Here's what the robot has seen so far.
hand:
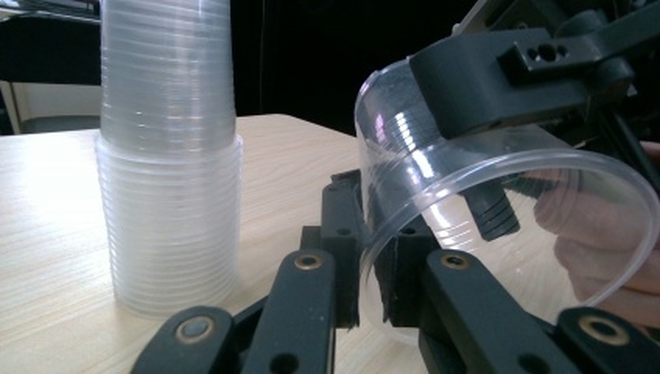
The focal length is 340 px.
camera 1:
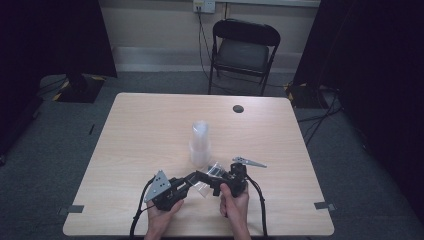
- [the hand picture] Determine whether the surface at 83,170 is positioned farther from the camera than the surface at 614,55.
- yes
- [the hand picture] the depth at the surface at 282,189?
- The surface at 282,189 sits about 14.2 inches away.
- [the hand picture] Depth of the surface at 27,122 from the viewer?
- The surface at 27,122 sits about 44.4 inches away.
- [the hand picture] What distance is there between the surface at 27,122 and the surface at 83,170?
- I get 44.4 inches.
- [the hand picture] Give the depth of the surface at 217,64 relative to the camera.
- About 6.2 inches.
